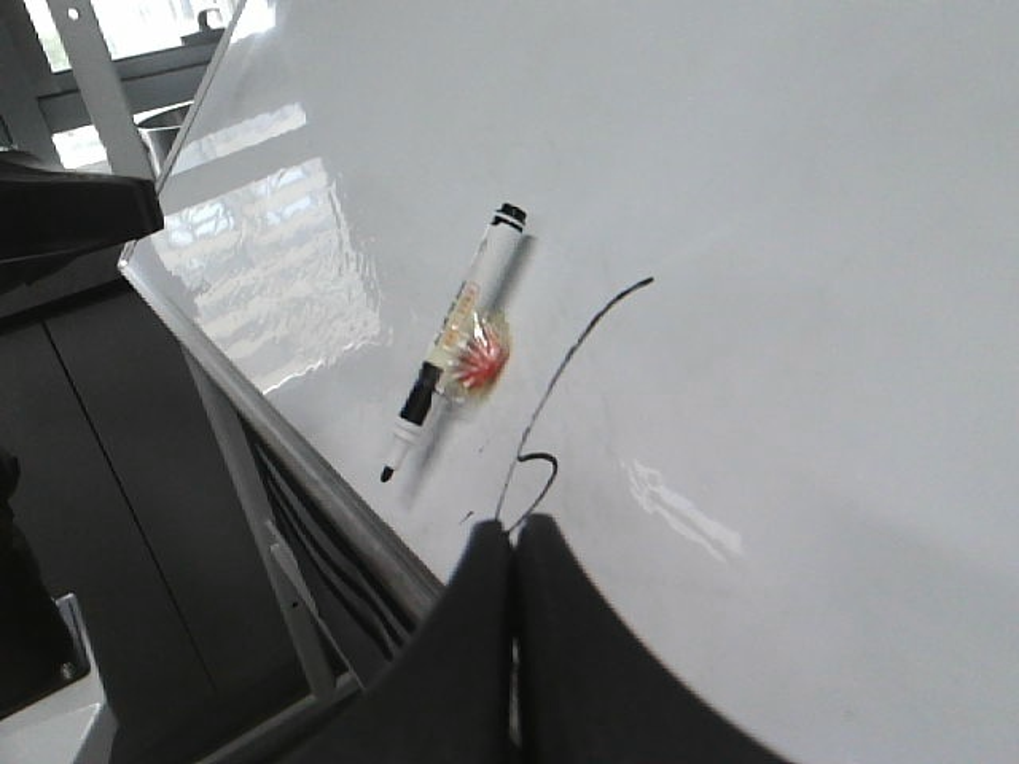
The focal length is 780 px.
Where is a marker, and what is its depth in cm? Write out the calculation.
Location: (475, 298)
Edge pixels: (388, 480), (518, 207)
Span in the image = √((518 - 388)² + (480 - 207)²) = 302 px
Actual span ≈ 13.7 cm
Distance = focal length × actual span / span in the image = 780 × 13.7 / 302 = 35.4 cm
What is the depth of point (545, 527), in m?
0.108
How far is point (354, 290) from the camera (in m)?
0.473
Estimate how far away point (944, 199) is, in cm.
22.7
